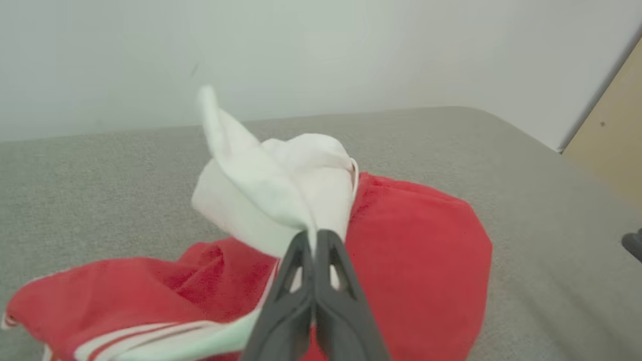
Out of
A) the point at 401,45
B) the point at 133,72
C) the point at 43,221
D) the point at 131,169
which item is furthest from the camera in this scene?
the point at 401,45

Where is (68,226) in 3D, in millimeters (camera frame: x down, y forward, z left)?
(29, 238, 164)

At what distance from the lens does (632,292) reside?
14.16 inches

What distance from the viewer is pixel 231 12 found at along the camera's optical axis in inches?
20.76

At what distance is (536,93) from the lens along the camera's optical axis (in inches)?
39.59

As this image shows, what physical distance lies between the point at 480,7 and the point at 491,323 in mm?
689

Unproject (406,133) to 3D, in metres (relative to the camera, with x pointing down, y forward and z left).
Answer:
(-0.060, 0.510, -0.111)

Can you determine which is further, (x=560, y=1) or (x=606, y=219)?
(x=560, y=1)

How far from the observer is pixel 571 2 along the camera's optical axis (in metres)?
0.86

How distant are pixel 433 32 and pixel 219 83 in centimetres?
41.7

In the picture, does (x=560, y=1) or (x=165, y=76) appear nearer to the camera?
(x=165, y=76)

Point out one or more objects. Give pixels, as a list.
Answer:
- white-striped red hem [142,341]

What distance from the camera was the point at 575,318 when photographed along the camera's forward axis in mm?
305

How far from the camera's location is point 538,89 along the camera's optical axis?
99.9 cm

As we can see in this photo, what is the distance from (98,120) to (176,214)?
31.2cm

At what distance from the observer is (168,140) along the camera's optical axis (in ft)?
1.19

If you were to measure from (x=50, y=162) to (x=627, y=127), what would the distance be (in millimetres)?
1190

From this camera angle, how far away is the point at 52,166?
0.29 meters
